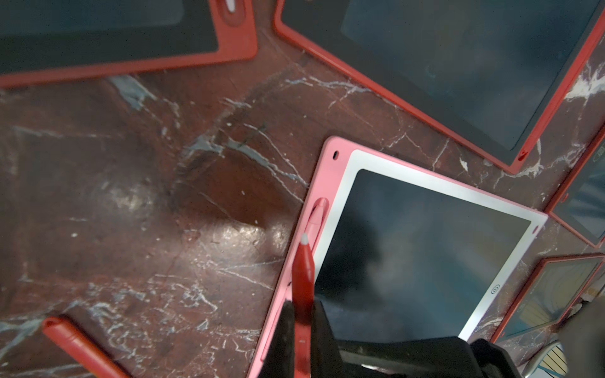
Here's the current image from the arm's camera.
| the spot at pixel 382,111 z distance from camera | 120 mm |
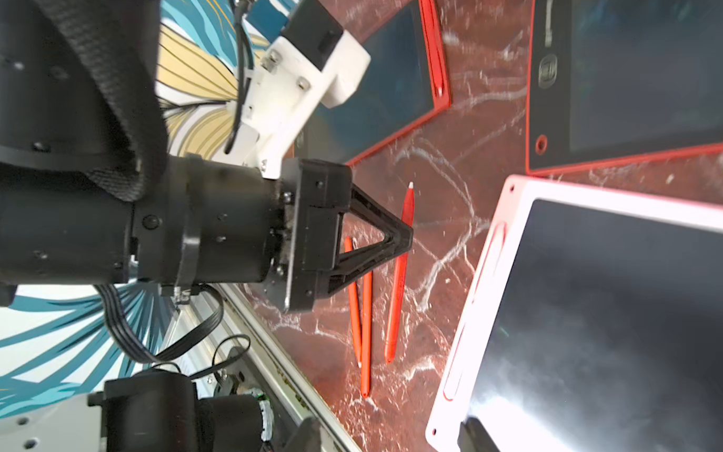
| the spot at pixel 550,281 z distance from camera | 215 mm |
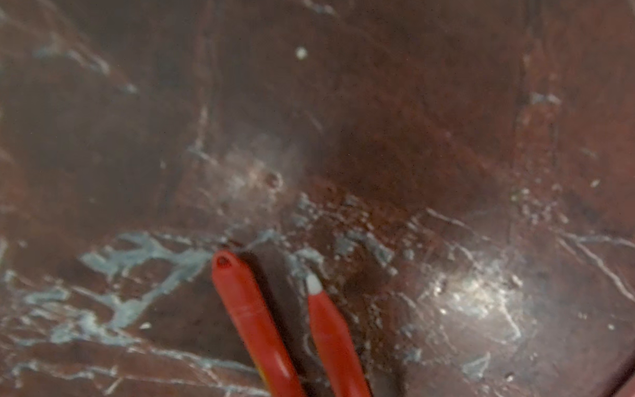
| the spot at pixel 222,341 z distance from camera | 92 mm |
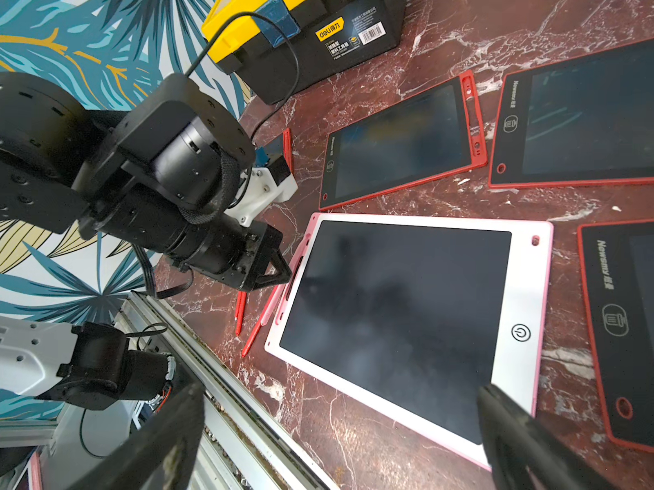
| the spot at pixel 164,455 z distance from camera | 78 mm |
